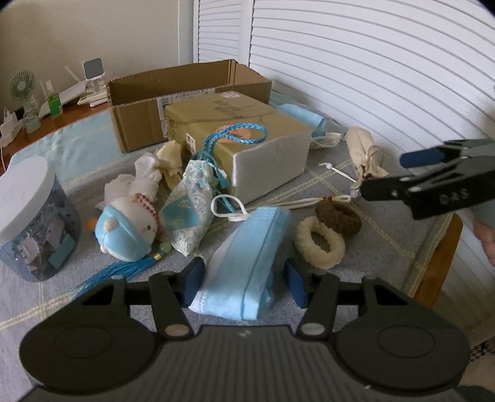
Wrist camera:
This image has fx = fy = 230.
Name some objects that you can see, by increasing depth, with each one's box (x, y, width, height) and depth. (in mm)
1. plush doll: [95, 193, 64, 68], 139 mm
2. blue tassel: [73, 253, 91, 44], 155 mm
3. cream hair tie: [295, 216, 50, 54], 163 mm
4. brown hair tie: [316, 200, 46, 36], 173 mm
5. cardboard box: [167, 91, 145, 112], 187 mm
6. beige drawstring pouch: [345, 126, 43, 63], 201 mm
7. beige drawstring pouch: [156, 140, 27, 50], 206 mm
8. cardboard box: [108, 60, 163, 92], 223 mm

